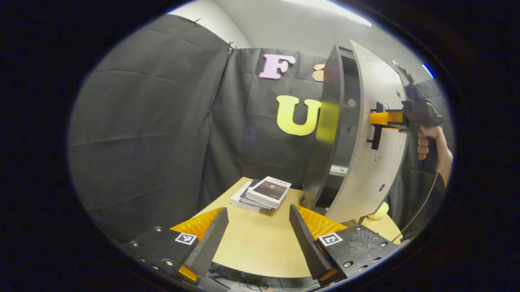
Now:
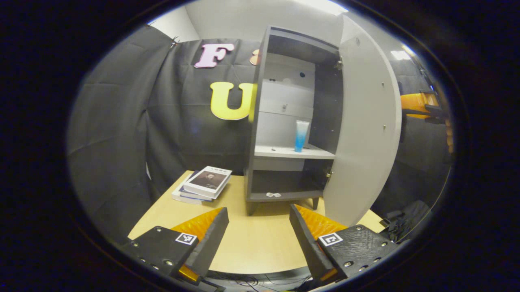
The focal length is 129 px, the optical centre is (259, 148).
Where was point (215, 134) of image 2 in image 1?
[279, 146]
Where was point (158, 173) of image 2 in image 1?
[212, 176]
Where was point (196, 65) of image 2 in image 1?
[261, 74]
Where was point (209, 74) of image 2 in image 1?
[274, 86]
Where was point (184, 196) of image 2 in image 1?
[243, 202]
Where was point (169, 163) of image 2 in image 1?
[227, 167]
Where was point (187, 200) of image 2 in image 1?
[244, 206]
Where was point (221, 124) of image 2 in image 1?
[285, 137]
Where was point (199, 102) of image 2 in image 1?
[265, 113]
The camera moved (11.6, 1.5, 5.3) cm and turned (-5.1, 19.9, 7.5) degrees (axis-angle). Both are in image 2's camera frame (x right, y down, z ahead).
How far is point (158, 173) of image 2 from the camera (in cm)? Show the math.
Same point in image 1: (212, 176)
Lens distortion: too large to triangulate
Depth by eye ≈ 76.6 cm
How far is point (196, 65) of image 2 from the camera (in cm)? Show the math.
Same point in image 1: (261, 74)
Lens distortion: too large to triangulate
Depth by eye ≈ 73.3 cm
